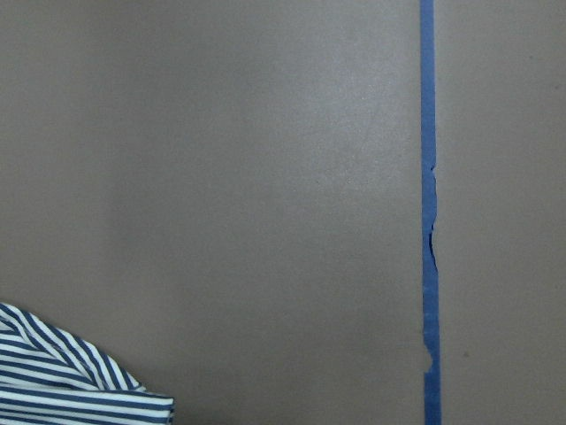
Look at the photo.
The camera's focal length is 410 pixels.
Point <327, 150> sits 28 cm from the camera.
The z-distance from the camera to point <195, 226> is 27 cm.
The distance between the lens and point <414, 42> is 30 cm.
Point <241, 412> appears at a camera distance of 24 cm.
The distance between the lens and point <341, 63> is 30 cm.
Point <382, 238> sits 27 cm from the camera.
